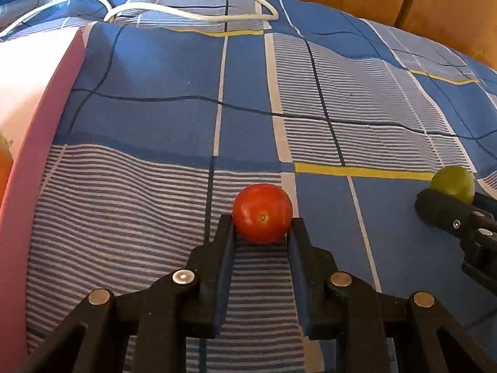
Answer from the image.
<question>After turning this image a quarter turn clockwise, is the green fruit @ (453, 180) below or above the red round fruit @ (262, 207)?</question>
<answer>below</answer>
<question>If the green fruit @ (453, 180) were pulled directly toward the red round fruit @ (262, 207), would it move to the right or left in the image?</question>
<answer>left</answer>
